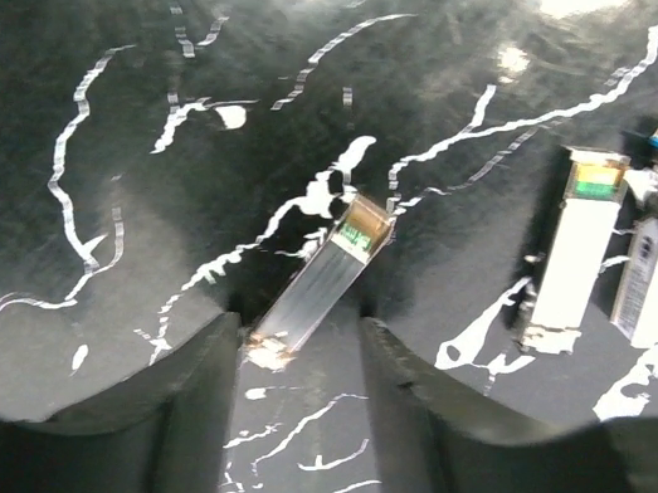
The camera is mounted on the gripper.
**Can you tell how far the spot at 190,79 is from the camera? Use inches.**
4.8 inches

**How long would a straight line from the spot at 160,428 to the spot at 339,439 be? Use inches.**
4.6 inches

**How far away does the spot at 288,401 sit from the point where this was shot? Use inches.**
6.4 inches

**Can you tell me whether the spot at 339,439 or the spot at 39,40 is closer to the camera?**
the spot at 39,40

